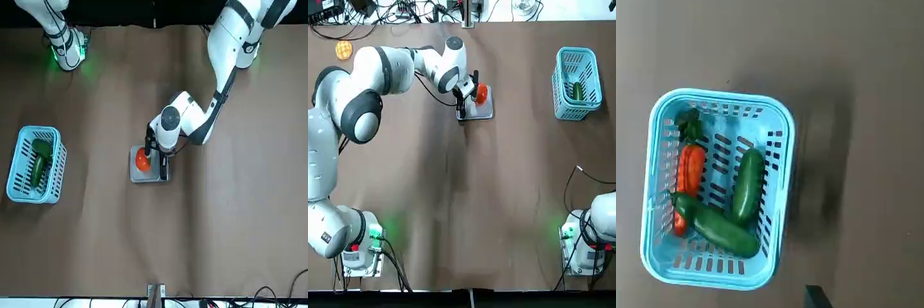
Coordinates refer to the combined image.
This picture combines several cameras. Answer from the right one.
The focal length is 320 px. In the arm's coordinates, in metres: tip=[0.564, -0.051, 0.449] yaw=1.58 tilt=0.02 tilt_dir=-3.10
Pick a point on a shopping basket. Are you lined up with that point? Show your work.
Shopping basket: at (711, 187)
Spot straight below the gripper: (725, 182)
Gap right in the picture ≈ -0.026 m
Gap up in the picture ≈ -0.011 m
Picture right, in the arm's axes = (cos(yaw), sin(yaw)) = (cos(1.58), sin(1.58)) = (-0.009, 1.000)
Picture up, in the arm's axes = (-sin(yaw), cos(yaw)) = (-1.000, -0.009)
Move = gap right × picture right + gap up × picture up = -0.026 × (-0.009, 1.000) + (-0.011) × (-1.000, -0.009) = (0.011, -0.026) m
New position = tip + move = (0.564, -0.051) + (0.011, -0.026) = (0.575, -0.077) m
Distance to move = √(0.011² + (-0.026)²) = 0.028 m
Lined up (within 0.02 m)? 0.028 ≥ 0.02, so no
